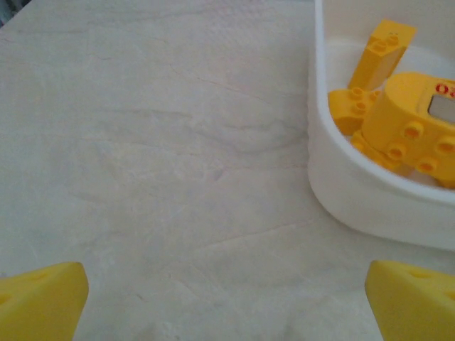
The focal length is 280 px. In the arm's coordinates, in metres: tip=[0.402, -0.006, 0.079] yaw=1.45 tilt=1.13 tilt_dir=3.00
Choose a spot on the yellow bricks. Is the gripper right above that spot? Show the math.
Yellow bricks: pixel (409, 117)
Where the gripper would land: (220, 316)
Gap right in the image ≈ 0.092 m
Gap up in the image ≈ 0.076 m
Image right, in the arm's axes = (cos(yaw), sin(yaw)) = (cos(1.45), sin(1.45)) = (0.121, 0.993)
Image up, in the arm's axes = (-sin(yaw), cos(yaw)) = (-0.993, 0.121)
Move = gap right * image right + gap up * image up = 0.092 * (0.121, 0.993) + 0.076 * (-0.993, 0.121) = (-0.064, 0.101) m
Target = tip + move = (0.402, -0.006) + (-0.064, 0.101) = (0.338, 0.095) m
Distance to move = sqrt((-0.064)^2 + 0.101^2) = 0.120 m
Lined up (within 0.02 m)? 0.120 >= 0.02, so no
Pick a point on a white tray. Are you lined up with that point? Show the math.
White tray: pixel (355, 195)
Where the gripper would land: (220, 316)
Gap right in the image ≈ 0.064 m
Gap up in the image ≈ 0.045 m
Image right, in the arm's axes = (cos(yaw), sin(yaw)) = (cos(1.45), sin(1.45)) = (0.121, 0.993)
Image up, in the arm's axes = (-sin(yaw), cos(yaw)) = (-0.993, 0.121)
Move = gap right * image right + gap up * image up = 0.064 * (0.121, 0.993) + 0.045 * (-0.993, 0.121) = (-0.037, 0.069) m
Target = tip + move = (0.402, -0.006) + (-0.037, 0.069) = (0.365, 0.063) m
Distance to move = sqrt((-0.037)^2 + 0.069^2) = 0.078 m
Lined up (within 0.02 m)? 0.078 >= 0.02, so no
